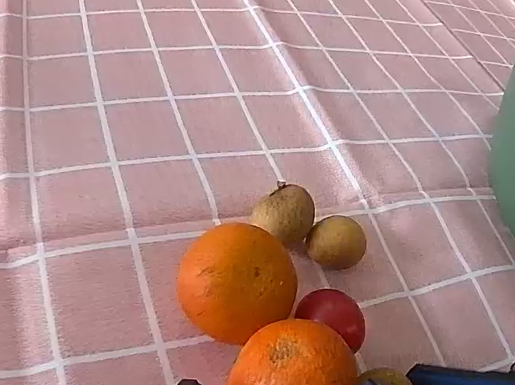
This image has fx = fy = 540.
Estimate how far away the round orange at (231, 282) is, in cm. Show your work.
Physical size ≈ 4.2 cm
Opposite edges: (184, 311), (286, 250)
Apparent size = √((286 - 184)² + (311 - 250)²) = 119 px
Distance from the camera = focal length × physical size / apparent size = 540 × 4.2 / 119 = 19.1 cm
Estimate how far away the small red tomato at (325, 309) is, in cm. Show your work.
Physical size ≈ 2.7 cm
Opposite edges: (304, 297), (365, 332)
Apparent size = √((365 - 304)² + (332 - 297)²) = 70 px
Distance from the camera = focal length × physical size / apparent size = 540 × 2.7 / 70 = 20.8 cm
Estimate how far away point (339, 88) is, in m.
0.317
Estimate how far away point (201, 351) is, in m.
0.199
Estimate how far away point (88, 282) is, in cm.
20.0
